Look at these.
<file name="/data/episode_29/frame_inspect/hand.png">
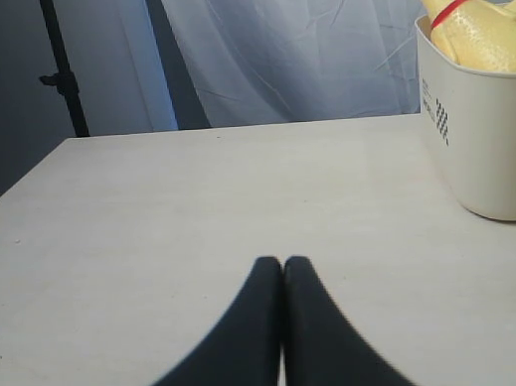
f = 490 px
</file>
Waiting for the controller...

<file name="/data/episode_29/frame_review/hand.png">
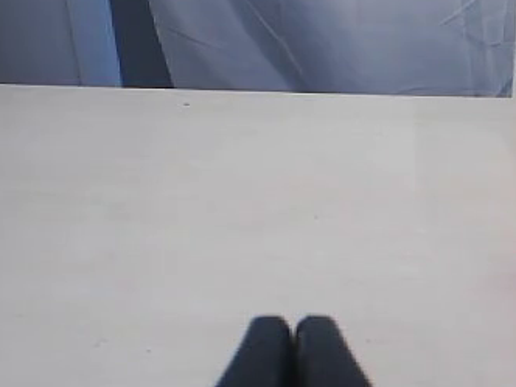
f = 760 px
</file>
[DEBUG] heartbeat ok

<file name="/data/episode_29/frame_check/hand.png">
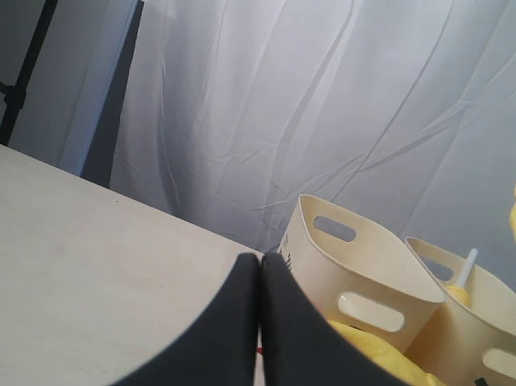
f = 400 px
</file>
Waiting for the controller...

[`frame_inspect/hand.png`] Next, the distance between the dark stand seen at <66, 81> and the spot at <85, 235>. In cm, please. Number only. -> 39.2
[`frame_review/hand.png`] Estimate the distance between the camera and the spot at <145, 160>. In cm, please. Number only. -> 59.3
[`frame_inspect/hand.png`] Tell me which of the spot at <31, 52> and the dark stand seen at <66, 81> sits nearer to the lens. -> dark stand seen at <66, 81>
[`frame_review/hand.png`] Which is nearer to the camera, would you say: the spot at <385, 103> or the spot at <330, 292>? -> spot at <330, 292>
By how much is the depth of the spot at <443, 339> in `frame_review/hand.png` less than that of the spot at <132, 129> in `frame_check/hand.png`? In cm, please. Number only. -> 55.0
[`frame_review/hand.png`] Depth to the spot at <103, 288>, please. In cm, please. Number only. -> 45.6
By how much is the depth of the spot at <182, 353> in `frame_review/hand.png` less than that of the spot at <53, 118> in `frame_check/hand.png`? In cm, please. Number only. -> 65.1
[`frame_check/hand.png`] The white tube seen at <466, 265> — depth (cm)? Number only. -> 69.0
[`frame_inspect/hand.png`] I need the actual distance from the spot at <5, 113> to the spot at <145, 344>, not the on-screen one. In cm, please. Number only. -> 97.7
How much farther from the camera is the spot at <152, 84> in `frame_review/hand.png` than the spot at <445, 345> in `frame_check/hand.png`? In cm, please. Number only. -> 61.4
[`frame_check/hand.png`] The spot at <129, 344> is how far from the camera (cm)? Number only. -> 39.8
